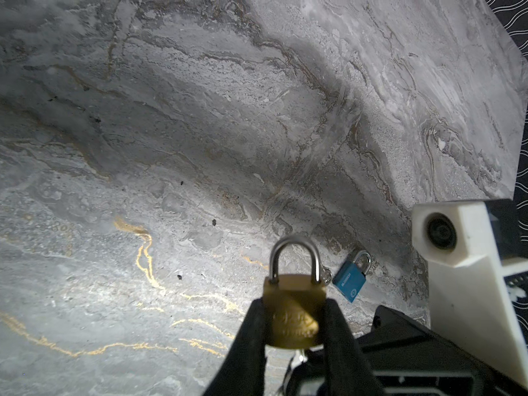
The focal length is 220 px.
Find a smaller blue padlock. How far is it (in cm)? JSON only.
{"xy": [349, 279], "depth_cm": 27.8}
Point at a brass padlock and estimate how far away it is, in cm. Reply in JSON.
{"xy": [293, 301], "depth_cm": 8.3}
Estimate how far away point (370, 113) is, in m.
0.308
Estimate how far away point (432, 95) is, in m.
0.370
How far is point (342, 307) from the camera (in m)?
0.290
